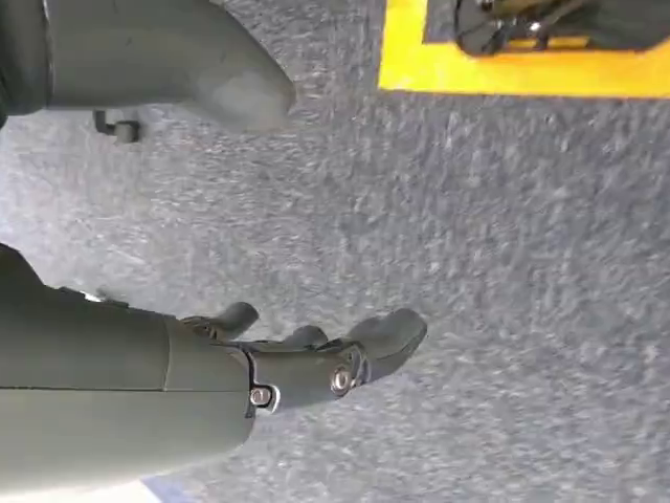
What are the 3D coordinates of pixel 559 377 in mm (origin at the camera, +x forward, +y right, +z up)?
(569, 272, -154)

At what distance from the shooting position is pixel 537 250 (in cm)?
56.3

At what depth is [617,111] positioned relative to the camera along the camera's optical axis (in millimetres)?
497

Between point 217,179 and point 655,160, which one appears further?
point 217,179

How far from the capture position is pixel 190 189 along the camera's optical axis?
3.099ft

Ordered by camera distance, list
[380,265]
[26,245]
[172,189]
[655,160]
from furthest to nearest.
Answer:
[26,245] > [172,189] > [380,265] > [655,160]

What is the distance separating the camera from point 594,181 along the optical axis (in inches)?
20.43

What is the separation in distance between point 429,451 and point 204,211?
610 mm

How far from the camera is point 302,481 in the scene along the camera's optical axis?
86.1 cm

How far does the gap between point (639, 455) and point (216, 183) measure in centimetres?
77.5

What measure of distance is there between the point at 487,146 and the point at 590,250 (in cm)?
17.1

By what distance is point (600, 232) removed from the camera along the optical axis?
20.57 inches

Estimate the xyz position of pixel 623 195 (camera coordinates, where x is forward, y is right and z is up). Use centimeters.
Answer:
(50.5, 30.7, 6.0)

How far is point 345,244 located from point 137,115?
63.7 centimetres

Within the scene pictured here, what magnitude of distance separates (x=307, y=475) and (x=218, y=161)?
626 millimetres

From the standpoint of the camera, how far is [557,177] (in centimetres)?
53.9

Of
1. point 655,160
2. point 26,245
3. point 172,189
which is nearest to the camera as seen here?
point 655,160

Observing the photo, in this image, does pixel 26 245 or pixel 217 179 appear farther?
pixel 26 245

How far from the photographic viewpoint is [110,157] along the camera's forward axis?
43.85 inches

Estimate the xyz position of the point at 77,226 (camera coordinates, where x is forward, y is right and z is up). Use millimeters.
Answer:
(1270, -753, 72)

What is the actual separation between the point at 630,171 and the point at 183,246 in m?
0.814

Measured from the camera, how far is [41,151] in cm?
135.2
